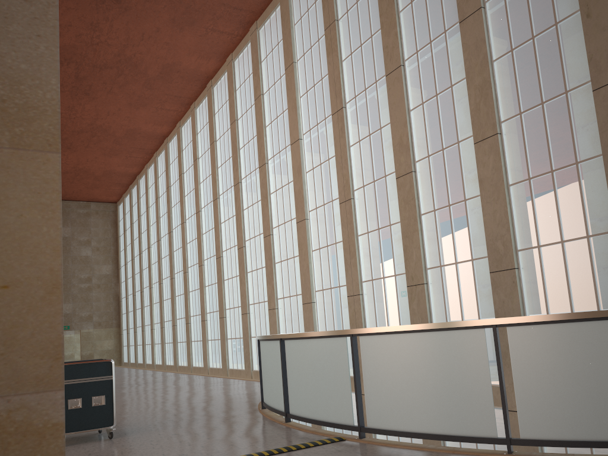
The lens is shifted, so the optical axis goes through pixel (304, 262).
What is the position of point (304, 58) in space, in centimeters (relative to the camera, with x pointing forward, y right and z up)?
(2230, 4, 866)

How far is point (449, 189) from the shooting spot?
15143mm

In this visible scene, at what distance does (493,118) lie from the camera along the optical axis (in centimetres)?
1361

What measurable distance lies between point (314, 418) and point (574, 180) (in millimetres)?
7873

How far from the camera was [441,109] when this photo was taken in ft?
50.6

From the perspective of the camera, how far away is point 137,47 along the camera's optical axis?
91.2 ft

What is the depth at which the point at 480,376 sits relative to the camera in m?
7.11

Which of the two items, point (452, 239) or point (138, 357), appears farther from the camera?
point (138, 357)

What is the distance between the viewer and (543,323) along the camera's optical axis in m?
6.72

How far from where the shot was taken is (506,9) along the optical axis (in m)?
13.4

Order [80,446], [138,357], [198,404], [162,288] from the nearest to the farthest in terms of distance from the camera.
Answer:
[80,446] < [198,404] < [162,288] < [138,357]

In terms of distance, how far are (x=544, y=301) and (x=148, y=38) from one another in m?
23.6

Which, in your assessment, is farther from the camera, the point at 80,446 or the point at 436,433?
the point at 80,446

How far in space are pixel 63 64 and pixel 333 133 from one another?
703 inches

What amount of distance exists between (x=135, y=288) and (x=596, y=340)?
48050mm

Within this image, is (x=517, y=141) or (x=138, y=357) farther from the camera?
(x=138, y=357)

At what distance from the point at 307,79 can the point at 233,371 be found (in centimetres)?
1582

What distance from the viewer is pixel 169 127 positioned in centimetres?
3861

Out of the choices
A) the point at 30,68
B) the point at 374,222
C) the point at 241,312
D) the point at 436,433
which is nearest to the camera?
the point at 30,68

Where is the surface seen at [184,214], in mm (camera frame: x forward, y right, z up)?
(36643, -8302, 3334)

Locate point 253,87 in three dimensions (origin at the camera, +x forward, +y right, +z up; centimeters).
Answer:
(2649, -253, 882)

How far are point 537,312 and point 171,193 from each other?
1257 inches

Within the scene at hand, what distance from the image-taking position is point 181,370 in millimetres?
37186
